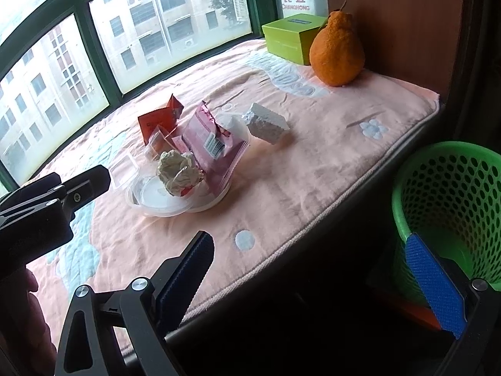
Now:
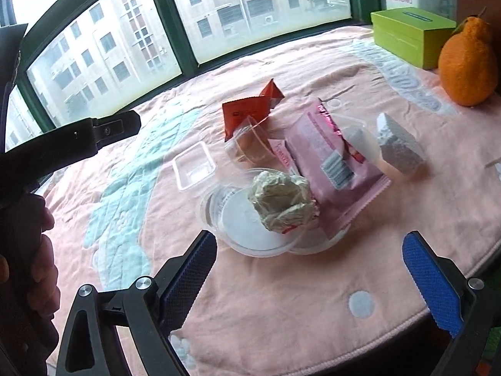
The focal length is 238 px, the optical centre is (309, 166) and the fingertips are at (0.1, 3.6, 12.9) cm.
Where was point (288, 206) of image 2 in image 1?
[178, 171]
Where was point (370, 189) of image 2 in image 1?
[237, 154]
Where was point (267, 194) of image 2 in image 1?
[164, 165]
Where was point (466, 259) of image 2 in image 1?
[326, 194]
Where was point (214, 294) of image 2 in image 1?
[144, 258]
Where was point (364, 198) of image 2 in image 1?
[234, 161]
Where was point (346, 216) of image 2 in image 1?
[225, 178]
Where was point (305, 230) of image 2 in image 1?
[201, 196]
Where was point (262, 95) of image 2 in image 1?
[165, 108]
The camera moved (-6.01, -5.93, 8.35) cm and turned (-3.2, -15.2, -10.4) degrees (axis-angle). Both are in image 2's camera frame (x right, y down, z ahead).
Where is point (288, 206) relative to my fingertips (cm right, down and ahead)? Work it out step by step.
Same point in image 1: (178, 171)
Lens distortion: large, but it has little effect on this depth
Corrected for the turn = (178, 171) rotated by (3.2, 15.2, 10.4) degrees = (253, 142)
Parallax in y = 142 - 206 = -64 px
Pixels from centre = 142 - 166 = -24 px
Depth = (focal length * move down - pixels from centre * move ahead) / parallax = (238 * (-5.93) - (-24) * 8.35) / (-64) = (-1411.34 - (-200.4)) / (-64) = -1210.94 / (-64) = 18.9 cm
Right of the camera = (x - centre x) * depth / focal length = (288 - 309) * 18.9 / 238 = -1.7 cm
Down from the camera = (y - centre y) * depth / focal length = (206 - 166) * 18.9 / 238 = 3.2 cm
From the fingertips = (right, down, depth) - fingertips = (-1.7, 3.2, 18.9) - (0.1, 3.6, 12.9) = (-1.8, -0.4, 6.0) cm
Would the fingertips close on that exact spot? no
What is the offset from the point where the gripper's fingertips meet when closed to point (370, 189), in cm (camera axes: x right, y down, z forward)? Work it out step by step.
Same point in image 1: (237, 154)
Lens distortion: too large to triangulate
Estimated depth: about 20.3 cm
Right of the camera = (x - centre x) * depth / focal length = (370 - 309) * 20.3 / 238 = 5.2 cm
Down from the camera = (y - centre y) * depth / focal length = (189 - 166) * 20.3 / 238 = 2.0 cm
From the fingertips = (right, down, depth) - fingertips = (5.2, 2.0, 20.3) - (0.1, 3.6, 12.9) = (5.1, -1.6, 7.4) cm
Would the fingertips close on that exact spot? no
